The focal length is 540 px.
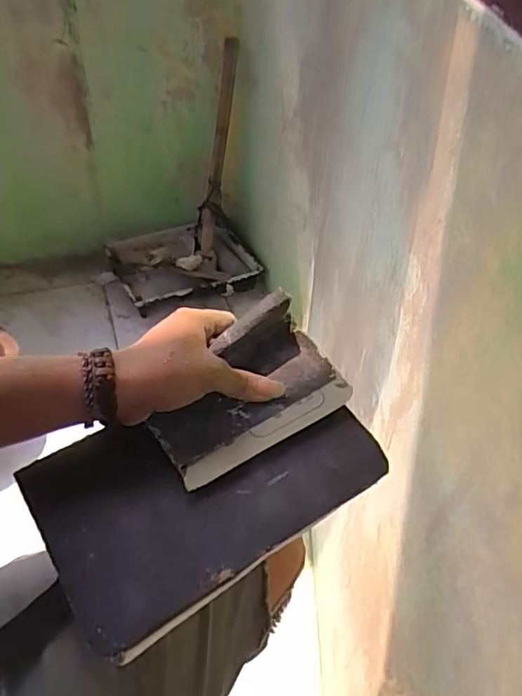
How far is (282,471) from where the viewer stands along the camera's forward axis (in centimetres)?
37.4

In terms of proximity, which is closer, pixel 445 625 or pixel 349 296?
pixel 445 625

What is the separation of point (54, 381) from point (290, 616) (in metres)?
0.70

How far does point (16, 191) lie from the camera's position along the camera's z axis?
142.5 cm

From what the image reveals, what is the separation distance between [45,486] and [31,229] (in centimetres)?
130.4

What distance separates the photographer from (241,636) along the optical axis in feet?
1.39

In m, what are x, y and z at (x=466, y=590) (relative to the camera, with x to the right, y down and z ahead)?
(0.139, 0.164, 0.366)

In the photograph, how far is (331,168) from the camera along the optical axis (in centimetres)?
114.0

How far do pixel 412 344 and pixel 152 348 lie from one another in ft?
0.87

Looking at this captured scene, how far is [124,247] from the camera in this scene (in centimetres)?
154.4

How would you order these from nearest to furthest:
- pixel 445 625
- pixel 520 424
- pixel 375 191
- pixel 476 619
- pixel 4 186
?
pixel 520 424
pixel 476 619
pixel 445 625
pixel 375 191
pixel 4 186

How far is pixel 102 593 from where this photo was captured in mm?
318

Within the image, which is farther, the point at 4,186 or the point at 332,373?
the point at 4,186

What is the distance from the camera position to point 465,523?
0.37 meters

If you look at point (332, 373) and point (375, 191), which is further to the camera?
point (375, 191)

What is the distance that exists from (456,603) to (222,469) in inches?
7.51

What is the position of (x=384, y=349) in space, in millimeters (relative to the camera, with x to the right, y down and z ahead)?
(139, 2, 609)

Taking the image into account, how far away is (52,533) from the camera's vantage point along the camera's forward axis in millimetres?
337

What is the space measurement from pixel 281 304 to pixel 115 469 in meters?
0.17

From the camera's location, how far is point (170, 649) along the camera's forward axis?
326mm

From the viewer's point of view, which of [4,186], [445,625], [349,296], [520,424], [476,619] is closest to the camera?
[520,424]

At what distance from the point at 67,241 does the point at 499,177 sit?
53.65 inches

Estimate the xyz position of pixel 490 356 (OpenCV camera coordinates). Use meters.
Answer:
(0.153, 0.005, 0.360)
